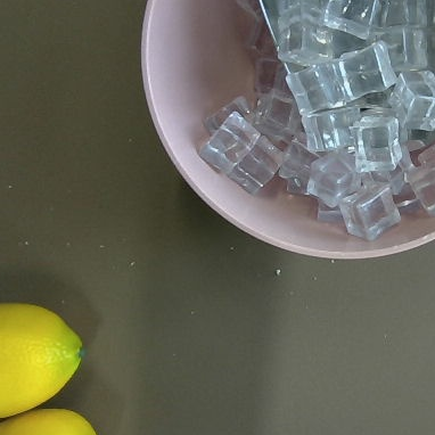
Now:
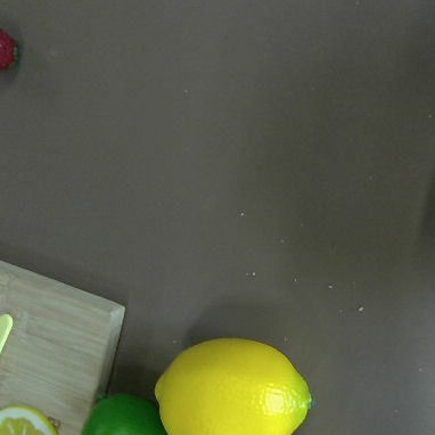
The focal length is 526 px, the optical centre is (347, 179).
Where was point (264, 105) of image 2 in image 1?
[22, 78]
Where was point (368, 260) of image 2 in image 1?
[135, 216]
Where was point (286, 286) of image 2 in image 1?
[59, 250]
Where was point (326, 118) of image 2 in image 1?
[83, 87]
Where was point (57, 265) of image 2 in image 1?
out of view
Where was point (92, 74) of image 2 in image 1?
out of view
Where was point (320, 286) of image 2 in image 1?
[92, 246]
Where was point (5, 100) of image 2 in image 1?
out of view
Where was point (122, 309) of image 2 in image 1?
out of view
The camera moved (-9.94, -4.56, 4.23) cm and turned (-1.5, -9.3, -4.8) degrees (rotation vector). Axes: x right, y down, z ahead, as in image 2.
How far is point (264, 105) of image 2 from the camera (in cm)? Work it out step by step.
Same point in image 1: (22, 78)
Lens distortion: small
With the camera's turn undone = (22, 78) rotated by (1.5, 9.3, 4.8) degrees = (138, 51)
Shift in x = 138 - 264 = -126 px
Pixels from centre = 138 - 347 = -209 px
Depth = (focal length * move right - pixels from centre * move ahead) / shift = (526 * (-9.94) - (-209) * 4.23) / (-126) = (-5228.44 - (-884.07)) / (-126) = -4344.37 / (-126) = 34.5 cm
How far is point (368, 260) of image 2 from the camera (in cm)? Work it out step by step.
Same point in image 1: (135, 216)
Lens distortion: small
With the camera's turn undone = (135, 216) rotated by (1.5, 9.3, 4.8) degrees = (227, 187)
Shift in x = 227 - 368 = -141 px
Pixels from centre = 227 - 347 = -120 px
Depth = (focal length * move right - pixels from centre * move ahead) / shift = (526 * (-9.94) - (-120) * 4.23) / (-141) = (-5228.44 - (-507.6)) / (-141) = -4720.84 / (-141) = 33.5 cm
